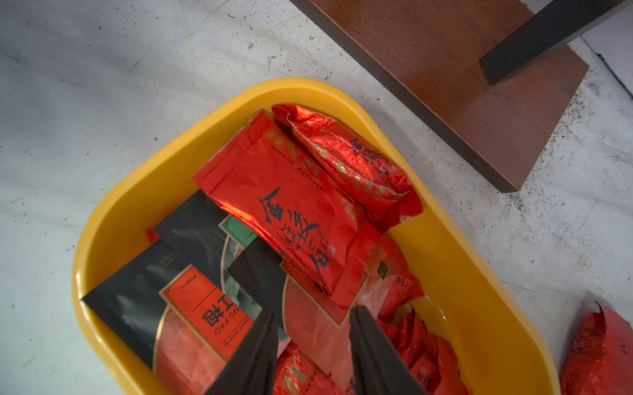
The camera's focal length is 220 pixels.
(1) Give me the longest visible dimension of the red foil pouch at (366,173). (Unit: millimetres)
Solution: 83 millimetres.
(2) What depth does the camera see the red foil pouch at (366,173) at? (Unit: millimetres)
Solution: 117 millimetres.
